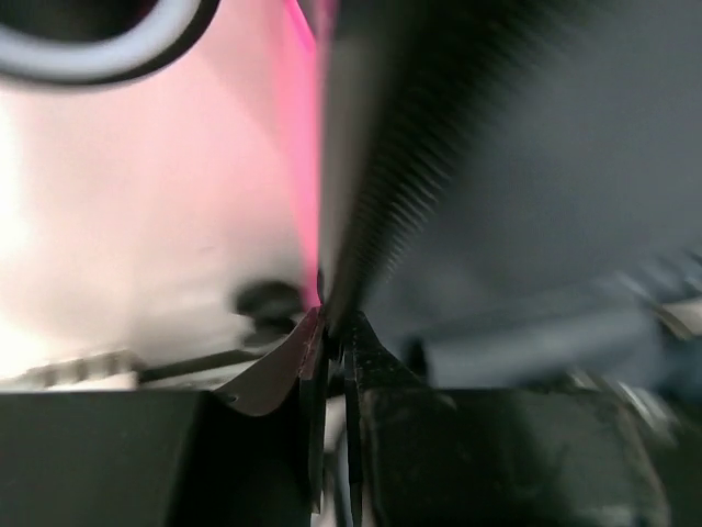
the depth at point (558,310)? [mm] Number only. 402
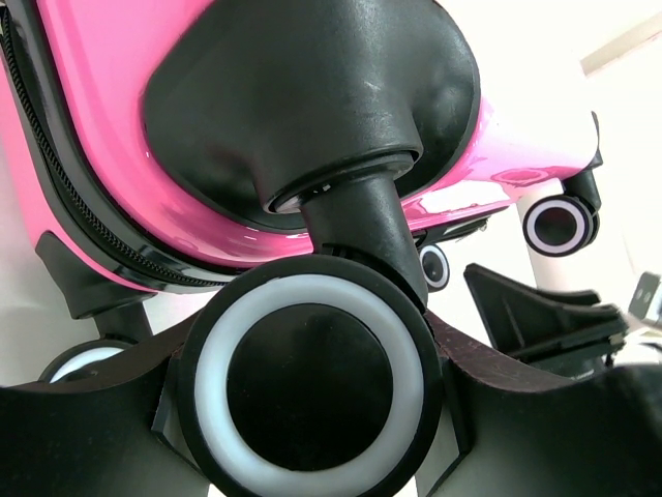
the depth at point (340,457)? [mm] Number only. 81
